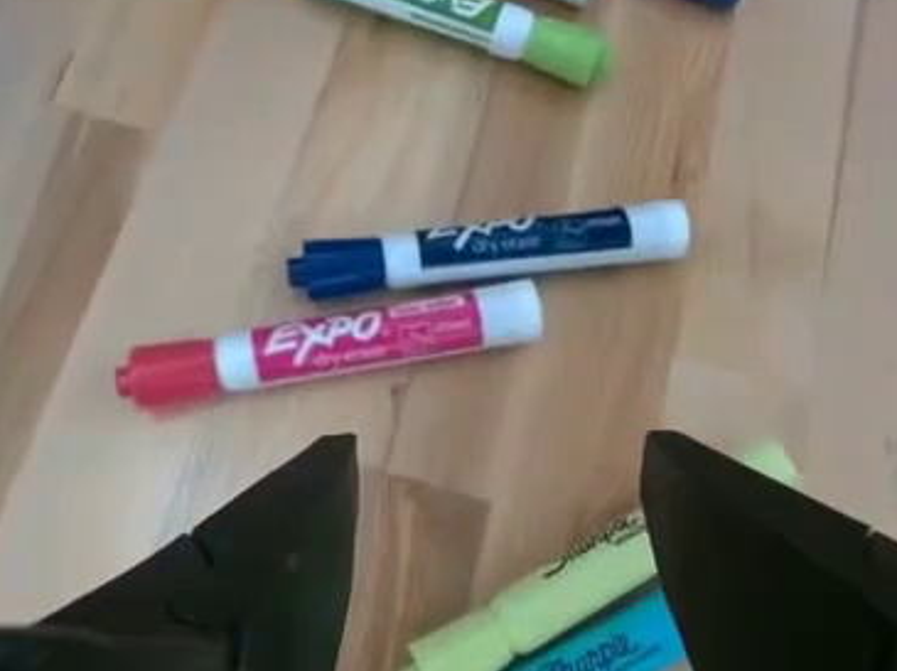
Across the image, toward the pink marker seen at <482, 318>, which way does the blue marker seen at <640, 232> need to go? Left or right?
left
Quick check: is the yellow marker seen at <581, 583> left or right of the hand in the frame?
right
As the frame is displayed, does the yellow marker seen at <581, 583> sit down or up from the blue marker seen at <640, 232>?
down
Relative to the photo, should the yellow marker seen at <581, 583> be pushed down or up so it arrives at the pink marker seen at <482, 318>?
up
